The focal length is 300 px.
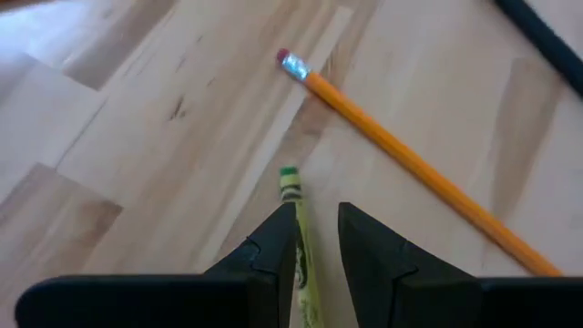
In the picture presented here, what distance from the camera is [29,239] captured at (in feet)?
0.386

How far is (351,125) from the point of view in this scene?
15.0 cm

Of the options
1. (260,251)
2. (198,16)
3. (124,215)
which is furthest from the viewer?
(198,16)

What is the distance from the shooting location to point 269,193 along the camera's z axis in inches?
5.30

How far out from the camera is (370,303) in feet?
0.247

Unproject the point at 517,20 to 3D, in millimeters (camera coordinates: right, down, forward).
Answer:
(139, -91, 181)

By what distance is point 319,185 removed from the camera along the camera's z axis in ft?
0.455

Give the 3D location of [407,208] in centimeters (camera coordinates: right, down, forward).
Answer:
(5.4, 2.0, 14.0)

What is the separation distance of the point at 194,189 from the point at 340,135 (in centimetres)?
7.4

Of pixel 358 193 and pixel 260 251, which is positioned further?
pixel 358 193

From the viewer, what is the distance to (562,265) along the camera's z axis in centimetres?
14.0

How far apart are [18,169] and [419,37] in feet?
0.701

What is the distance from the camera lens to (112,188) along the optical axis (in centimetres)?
12.8

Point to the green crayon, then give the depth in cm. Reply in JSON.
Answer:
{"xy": [291, 185], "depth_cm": 13.4}

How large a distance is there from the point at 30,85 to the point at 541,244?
10.10 inches

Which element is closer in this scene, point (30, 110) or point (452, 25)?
point (30, 110)

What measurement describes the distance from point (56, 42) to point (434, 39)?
0.676ft

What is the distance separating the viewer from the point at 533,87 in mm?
172
